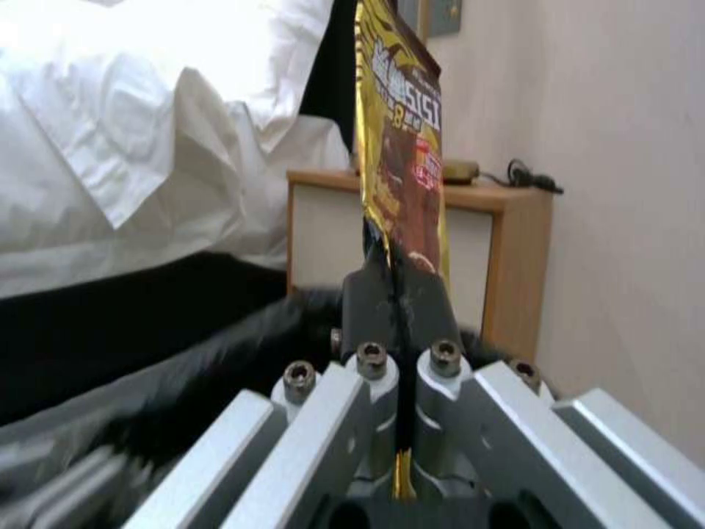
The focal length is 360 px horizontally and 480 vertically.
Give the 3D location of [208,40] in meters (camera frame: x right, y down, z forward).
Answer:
(-0.324, -0.375, 0.792)

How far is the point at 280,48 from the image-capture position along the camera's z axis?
31.12 inches

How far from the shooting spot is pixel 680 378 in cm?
60.3

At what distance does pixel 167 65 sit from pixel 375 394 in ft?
1.586

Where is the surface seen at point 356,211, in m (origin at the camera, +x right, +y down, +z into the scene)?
(0.005, -0.064, 0.573)

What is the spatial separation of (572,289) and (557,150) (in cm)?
20.3

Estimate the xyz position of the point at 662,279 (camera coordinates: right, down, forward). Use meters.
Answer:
(0.527, 0.019, 0.606)

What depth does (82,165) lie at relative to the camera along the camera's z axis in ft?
1.414

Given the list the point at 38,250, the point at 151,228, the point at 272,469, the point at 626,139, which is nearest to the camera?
the point at 272,469

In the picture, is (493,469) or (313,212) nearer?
(493,469)

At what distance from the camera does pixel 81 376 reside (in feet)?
1.690

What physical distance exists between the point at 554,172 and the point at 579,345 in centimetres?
25.8

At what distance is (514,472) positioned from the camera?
70 mm

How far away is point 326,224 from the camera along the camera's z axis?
615 mm

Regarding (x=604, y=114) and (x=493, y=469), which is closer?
(x=493, y=469)

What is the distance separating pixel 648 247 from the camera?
24.16 inches

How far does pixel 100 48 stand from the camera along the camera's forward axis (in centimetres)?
43.7

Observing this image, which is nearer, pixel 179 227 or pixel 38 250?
pixel 38 250

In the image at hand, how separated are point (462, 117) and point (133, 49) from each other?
630mm

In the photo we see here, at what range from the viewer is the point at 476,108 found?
776 millimetres

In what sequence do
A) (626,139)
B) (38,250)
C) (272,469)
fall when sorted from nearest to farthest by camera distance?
(272,469) < (38,250) < (626,139)

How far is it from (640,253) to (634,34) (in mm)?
280

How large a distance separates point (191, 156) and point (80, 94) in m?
0.130
